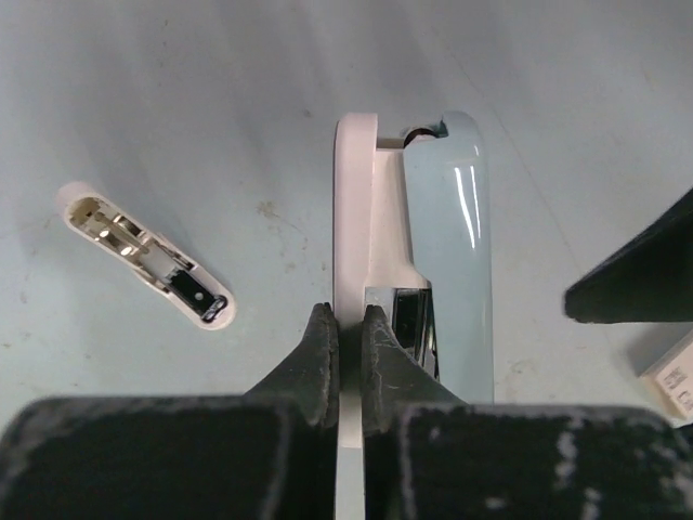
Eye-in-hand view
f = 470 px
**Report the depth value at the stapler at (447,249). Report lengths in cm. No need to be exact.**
12

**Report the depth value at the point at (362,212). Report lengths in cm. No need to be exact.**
12

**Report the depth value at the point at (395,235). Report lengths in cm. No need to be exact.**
12

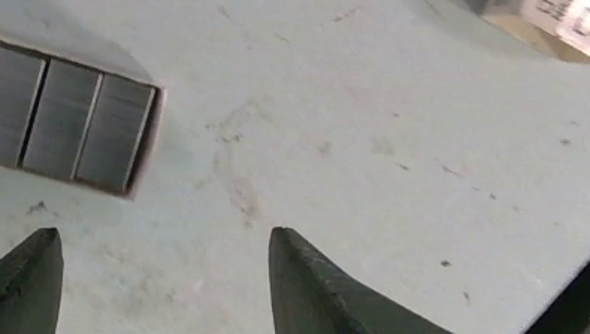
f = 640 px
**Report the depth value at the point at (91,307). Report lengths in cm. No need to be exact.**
17

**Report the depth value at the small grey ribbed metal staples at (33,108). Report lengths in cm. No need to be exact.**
14

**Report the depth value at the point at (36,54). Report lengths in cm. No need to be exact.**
14

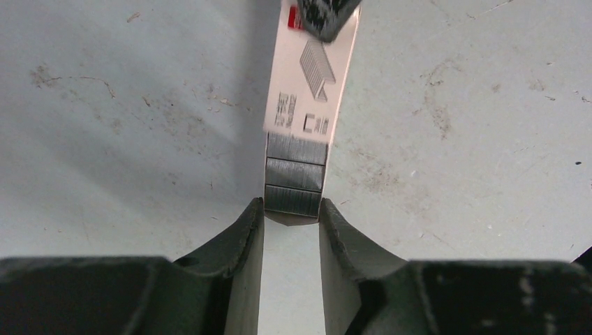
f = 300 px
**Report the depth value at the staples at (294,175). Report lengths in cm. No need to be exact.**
13

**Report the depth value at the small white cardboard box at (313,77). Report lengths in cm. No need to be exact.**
12

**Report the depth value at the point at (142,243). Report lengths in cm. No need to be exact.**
17

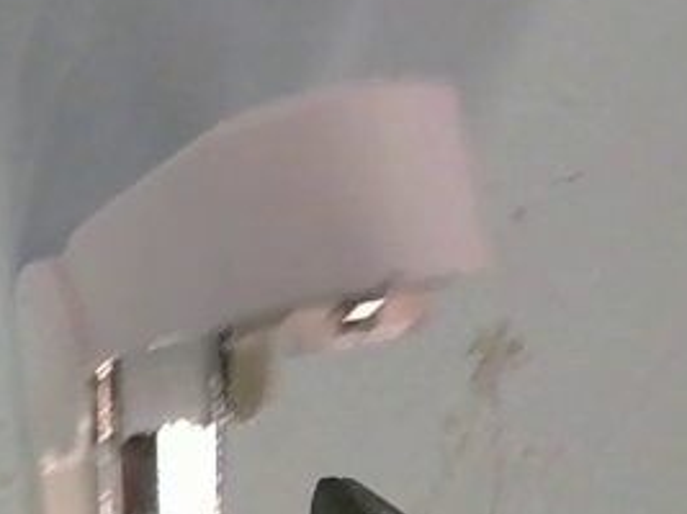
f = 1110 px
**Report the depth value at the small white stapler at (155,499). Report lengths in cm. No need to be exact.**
14

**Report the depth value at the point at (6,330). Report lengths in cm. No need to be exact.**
14

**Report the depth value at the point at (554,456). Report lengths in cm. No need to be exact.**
21

